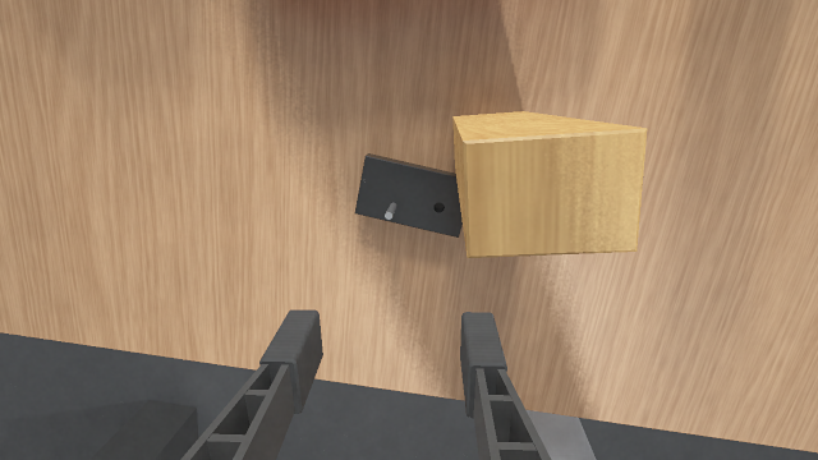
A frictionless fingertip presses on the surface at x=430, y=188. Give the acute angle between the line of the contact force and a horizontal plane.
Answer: roughly 90 degrees
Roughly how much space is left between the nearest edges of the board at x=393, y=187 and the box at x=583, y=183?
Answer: roughly 0.5 centimeters
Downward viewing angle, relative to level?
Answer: roughly 72 degrees
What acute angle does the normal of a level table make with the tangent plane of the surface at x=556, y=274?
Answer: roughly 90 degrees
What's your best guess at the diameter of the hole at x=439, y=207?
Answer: roughly 0.7 centimeters
